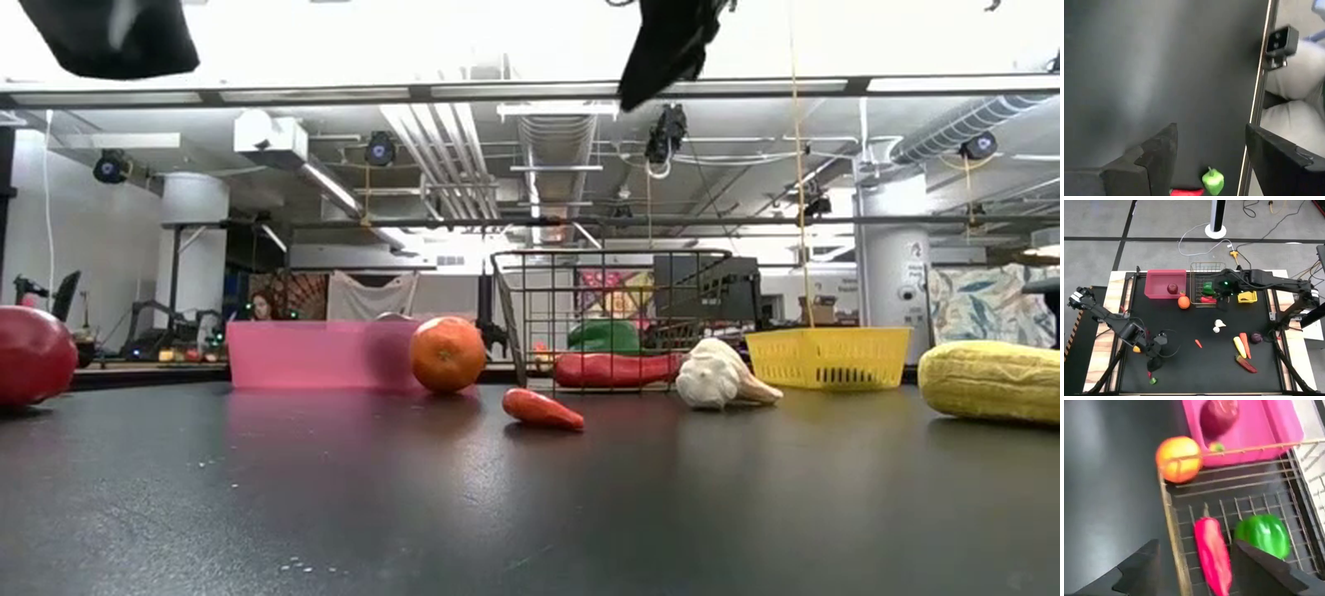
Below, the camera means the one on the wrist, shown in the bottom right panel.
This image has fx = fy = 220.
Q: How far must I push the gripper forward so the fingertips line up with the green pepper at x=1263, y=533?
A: Roughly 18.3 cm.
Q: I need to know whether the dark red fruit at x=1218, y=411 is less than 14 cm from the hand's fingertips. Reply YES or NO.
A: NO.
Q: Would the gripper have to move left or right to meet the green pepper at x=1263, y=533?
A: Right.
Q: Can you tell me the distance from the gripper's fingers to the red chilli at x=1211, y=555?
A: Roughly 23.2 cm.
